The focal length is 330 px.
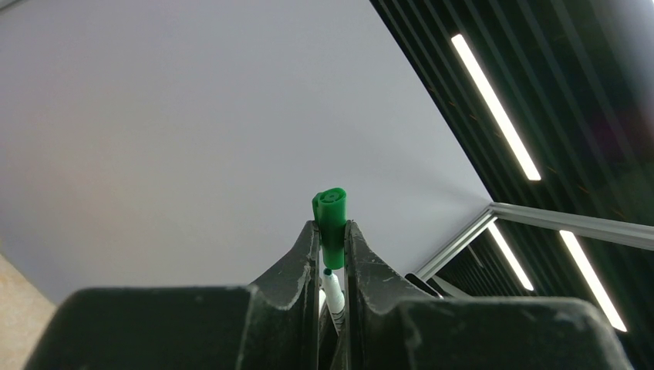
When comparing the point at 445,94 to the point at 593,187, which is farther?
the point at 445,94

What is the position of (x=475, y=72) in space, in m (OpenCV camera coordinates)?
(1.006, -0.795, 2.329)

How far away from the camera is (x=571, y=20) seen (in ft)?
5.57

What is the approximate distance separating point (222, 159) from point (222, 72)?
7.62 inches

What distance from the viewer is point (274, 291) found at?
0.261ft

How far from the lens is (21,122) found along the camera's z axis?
660 millimetres

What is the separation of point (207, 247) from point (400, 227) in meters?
0.48

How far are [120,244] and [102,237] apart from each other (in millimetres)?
39

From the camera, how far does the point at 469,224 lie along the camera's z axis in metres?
0.93

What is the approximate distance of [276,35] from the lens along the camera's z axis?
0.77m

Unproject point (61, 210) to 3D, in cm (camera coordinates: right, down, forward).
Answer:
(-56.5, 5.2, 68.6)

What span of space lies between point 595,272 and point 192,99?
315.0 centimetres

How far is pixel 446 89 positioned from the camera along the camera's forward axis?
9.202 ft

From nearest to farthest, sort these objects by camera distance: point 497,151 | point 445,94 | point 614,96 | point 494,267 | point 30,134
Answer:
point 30,134 → point 614,96 → point 497,151 → point 445,94 → point 494,267

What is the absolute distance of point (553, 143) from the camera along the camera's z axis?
224.8 centimetres

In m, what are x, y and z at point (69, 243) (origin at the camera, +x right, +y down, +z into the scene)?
(-0.555, 0.124, 0.694)

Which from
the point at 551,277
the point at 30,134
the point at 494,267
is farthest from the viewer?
the point at 494,267

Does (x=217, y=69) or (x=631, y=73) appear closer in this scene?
(x=217, y=69)

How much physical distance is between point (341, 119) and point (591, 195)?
7.108 feet

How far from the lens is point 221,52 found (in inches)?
29.21

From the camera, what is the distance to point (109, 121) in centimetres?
69.8

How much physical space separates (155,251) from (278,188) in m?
0.31

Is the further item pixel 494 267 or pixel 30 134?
pixel 494 267
